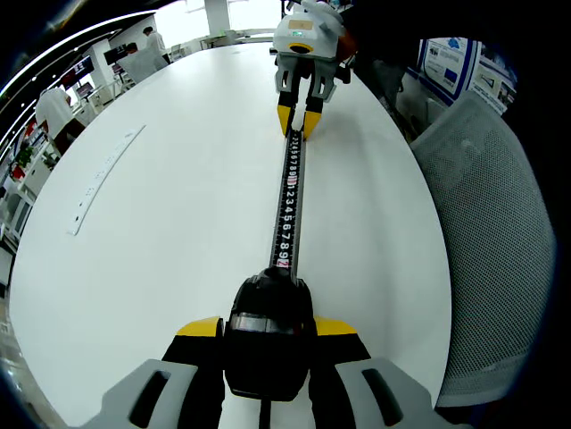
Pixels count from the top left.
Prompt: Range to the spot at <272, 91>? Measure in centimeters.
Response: Seen from the camera, the spot at <272, 91> lies at a depth of 36.3 cm.

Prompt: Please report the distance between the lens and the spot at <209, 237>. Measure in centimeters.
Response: Seen from the camera, the spot at <209, 237> lies at a depth of 19.1 cm.

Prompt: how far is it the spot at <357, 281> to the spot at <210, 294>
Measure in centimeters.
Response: The estimated distance from the spot at <210, 294> to the spot at <357, 281> is 14.1 cm.

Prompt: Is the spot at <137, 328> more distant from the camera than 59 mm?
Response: yep

